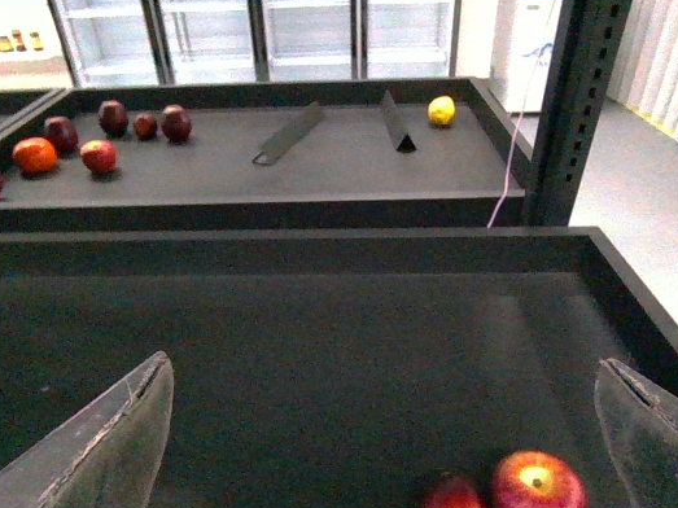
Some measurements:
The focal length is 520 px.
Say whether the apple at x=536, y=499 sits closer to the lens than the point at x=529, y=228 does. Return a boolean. true
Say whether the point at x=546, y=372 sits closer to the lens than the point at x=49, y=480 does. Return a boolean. false
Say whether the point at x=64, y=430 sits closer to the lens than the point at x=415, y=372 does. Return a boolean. true
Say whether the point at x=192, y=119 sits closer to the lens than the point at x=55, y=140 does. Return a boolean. false
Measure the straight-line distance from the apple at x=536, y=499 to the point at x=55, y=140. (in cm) approximately 121.5 centimeters
